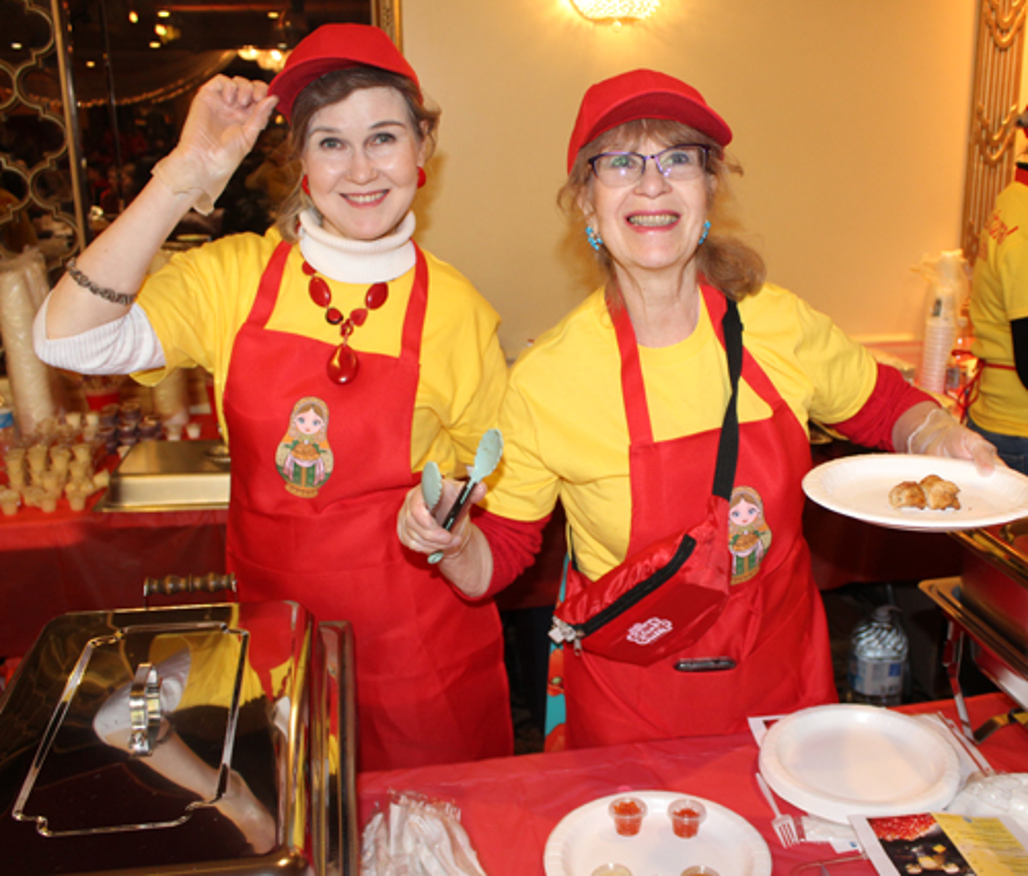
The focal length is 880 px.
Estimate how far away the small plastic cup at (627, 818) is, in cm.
108.9
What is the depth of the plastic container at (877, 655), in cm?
229.1
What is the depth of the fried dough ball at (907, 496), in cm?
125.2
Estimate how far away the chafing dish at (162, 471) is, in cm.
231.1
